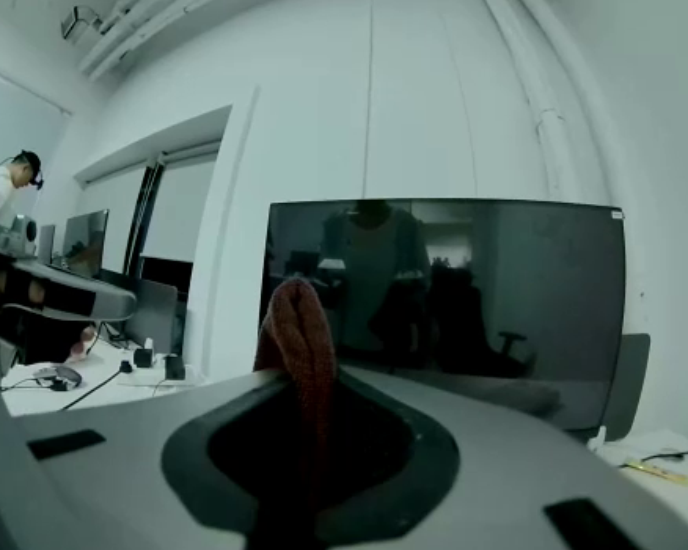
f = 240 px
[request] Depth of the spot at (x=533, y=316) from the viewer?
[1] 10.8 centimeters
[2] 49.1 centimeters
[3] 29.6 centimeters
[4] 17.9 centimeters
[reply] 3
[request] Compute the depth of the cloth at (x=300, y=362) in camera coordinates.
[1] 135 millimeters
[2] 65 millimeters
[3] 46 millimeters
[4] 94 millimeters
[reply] 4
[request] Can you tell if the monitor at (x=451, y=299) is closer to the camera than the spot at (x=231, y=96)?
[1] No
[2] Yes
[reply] 2
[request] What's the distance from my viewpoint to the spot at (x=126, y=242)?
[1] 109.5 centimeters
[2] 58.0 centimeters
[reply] 1
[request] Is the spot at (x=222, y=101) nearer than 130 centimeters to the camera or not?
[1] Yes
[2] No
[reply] 1
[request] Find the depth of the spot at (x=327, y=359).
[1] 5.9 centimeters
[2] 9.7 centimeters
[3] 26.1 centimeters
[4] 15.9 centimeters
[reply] 2
